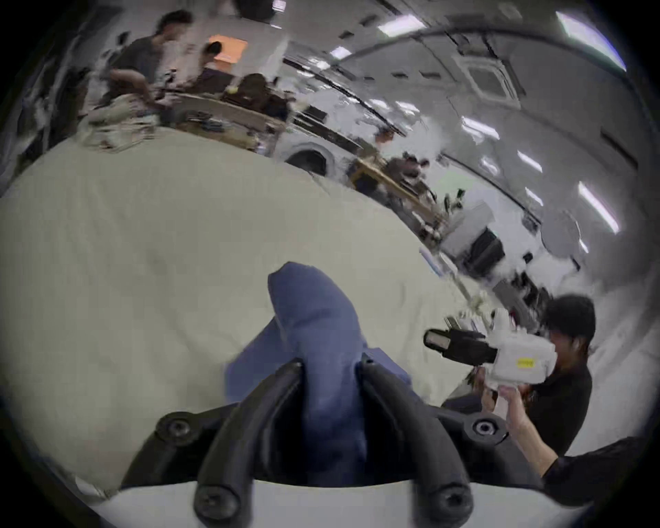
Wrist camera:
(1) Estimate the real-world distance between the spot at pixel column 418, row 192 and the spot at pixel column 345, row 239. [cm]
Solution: About 222.2 cm.
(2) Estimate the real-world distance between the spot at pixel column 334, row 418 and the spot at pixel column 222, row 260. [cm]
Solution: About 30.1 cm.
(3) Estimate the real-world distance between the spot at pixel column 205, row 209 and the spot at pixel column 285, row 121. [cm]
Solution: About 117.3 cm.
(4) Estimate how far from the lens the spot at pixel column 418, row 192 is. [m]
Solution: 2.301 m from the camera.
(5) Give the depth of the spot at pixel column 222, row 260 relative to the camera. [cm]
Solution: It's about 29.5 cm away.
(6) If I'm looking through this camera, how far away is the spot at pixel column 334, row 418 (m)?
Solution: Maybe 0.064 m.
